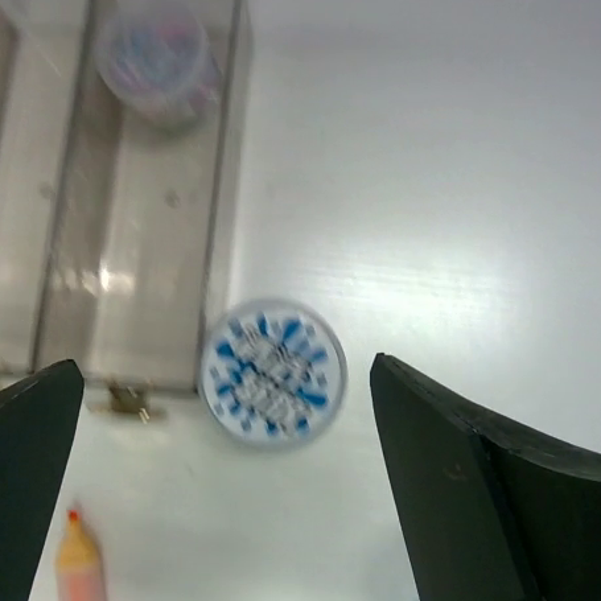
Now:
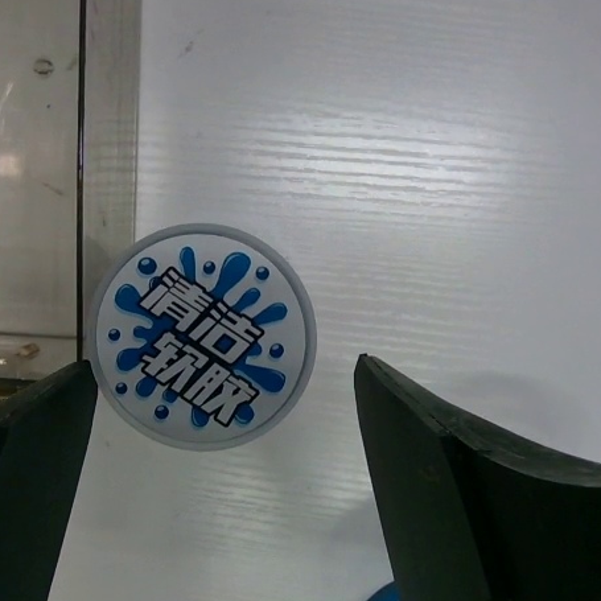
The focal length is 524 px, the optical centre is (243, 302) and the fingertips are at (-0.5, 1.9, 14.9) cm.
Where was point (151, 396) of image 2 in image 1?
[239, 415]
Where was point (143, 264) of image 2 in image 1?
[233, 325]
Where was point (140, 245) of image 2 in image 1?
[232, 312]
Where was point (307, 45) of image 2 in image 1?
[353, 197]
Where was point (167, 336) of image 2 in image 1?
[249, 373]
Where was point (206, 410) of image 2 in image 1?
[275, 424]
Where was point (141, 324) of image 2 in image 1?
[232, 365]
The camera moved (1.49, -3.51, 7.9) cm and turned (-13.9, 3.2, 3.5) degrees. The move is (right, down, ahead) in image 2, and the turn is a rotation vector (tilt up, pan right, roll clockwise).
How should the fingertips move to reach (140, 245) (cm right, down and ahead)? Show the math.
In image 1: (232, 312)
Lens distortion: small
Without the rotation = (232, 312) rotated by (13.9, -3.2, -3.5) degrees = (199, 184)
Disparity in y = 184 - 245 = -61 px
Pixels from centre = 184 - 302 = -118 px
Depth = (focal length * move down - pixels from centre * move ahead) / disparity = (524 * (-3.51) - (-118) * 7.9) / (-61) = (-1839.24 - (-932.2)) / (-61) = -907.04 / (-61) = 14.9 cm
Right of the camera = (x - centre x) * depth / focal length = (140 - 243) * 14.9 / 524 = -2.9 cm
Down from the camera = (y - centre y) * depth / focal length = (245 - 302) * 14.9 / 524 = -1.6 cm
Offset = (right, down, depth) - fingertips = (-2.9, -1.6, 14.9) - (-0.5, 1.9, 14.9) = (-2.4, -3.5, 0.0) cm
Would closing now pinch that exact spot? no
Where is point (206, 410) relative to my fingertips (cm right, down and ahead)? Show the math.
In image 1: (275, 424)
Lens distortion: small
Without the rotation = (275, 424) rotated by (13.9, -3.2, -3.5) degrees = (248, 293)
Disparity in y = 293 - 410 = -117 px
Pixels from centre = 293 - 302 = -9 px
Depth = (focal length * move down - pixels from centre * move ahead) / disparity = (524 * (-3.51) - (-9) * 7.9) / (-117) = (-1839.24 - (-71.1)) / (-117) = -1768.14 / (-117) = 15.1 cm
Right of the camera = (x - centre x) * depth / focal length = (206 - 243) * 15.1 / 524 = -1.1 cm
Down from the camera = (y - centre y) * depth / focal length = (410 - 302) * 15.1 / 524 = 3.1 cm
Offset = (right, down, depth) - fingertips = (-1.1, 3.1, 15.1) - (-0.5, 1.9, 14.9) = (-0.6, 1.2, 0.2) cm
Would closing now pinch that exact spot? yes
